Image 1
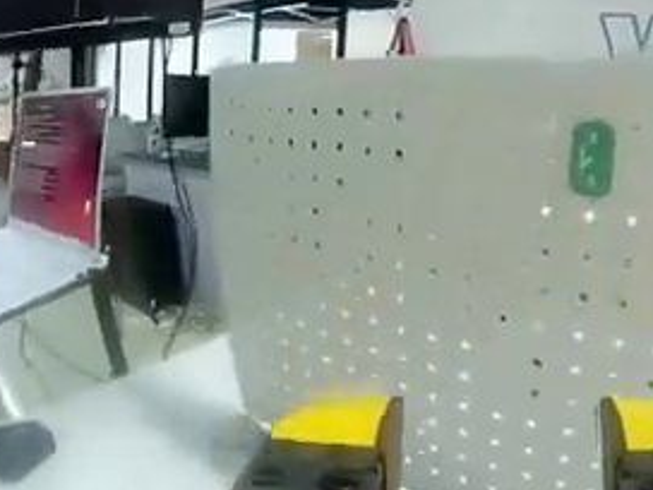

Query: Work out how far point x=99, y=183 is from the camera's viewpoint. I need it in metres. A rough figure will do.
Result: 0.69
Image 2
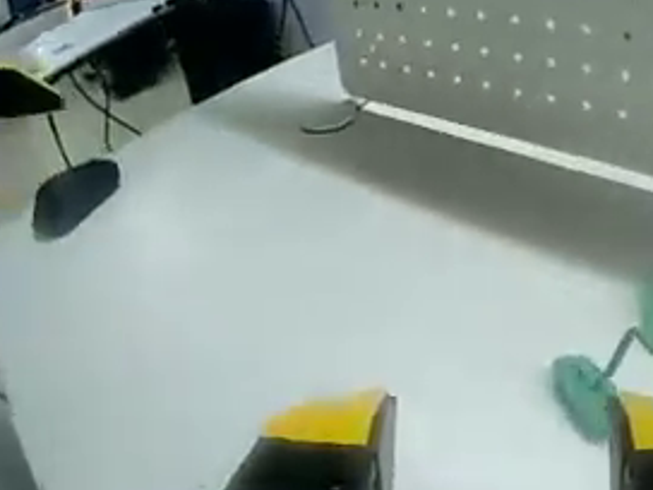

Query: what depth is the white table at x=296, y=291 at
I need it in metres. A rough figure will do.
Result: 0.29
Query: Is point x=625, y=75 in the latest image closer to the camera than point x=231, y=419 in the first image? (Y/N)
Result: Y
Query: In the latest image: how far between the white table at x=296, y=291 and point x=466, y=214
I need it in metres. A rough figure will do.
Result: 0.11
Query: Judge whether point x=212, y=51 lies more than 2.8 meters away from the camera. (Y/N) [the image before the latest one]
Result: Y
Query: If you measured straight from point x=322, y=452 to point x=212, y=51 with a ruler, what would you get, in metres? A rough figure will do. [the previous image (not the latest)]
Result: 5.75
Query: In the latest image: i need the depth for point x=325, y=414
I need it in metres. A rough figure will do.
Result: 0.10
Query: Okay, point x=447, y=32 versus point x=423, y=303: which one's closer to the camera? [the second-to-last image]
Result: point x=423, y=303
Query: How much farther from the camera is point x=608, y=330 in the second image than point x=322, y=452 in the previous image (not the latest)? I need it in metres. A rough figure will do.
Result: 0.13
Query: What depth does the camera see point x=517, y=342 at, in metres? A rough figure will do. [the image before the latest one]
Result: 0.31
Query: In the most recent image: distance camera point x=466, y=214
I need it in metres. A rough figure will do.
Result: 0.31
